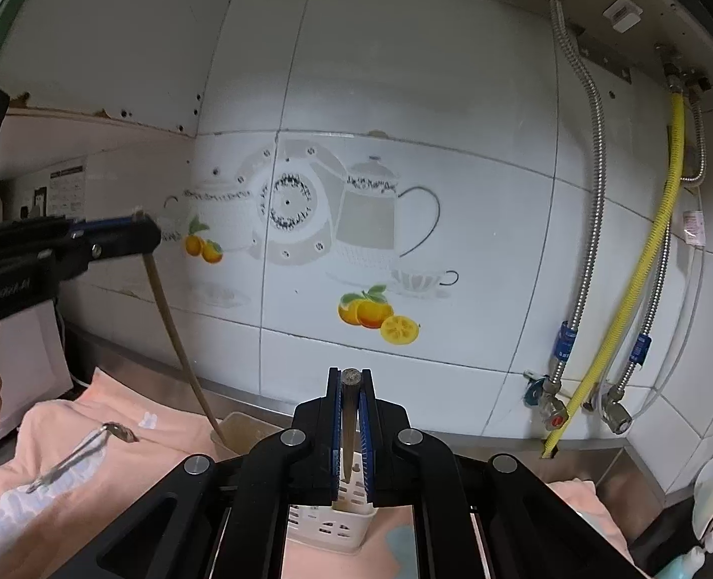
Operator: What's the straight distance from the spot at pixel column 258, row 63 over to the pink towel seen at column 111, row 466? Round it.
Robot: 24 inches.
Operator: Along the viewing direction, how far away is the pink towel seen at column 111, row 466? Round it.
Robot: 12 inches.
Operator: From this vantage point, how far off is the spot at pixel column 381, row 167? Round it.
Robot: 13 inches.
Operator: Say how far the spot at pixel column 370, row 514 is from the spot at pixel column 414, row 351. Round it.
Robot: 8 inches.
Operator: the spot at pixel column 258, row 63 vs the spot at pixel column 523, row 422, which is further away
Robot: The spot at pixel column 523, row 422.
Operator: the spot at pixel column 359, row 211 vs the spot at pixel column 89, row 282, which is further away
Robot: The spot at pixel column 89, row 282.
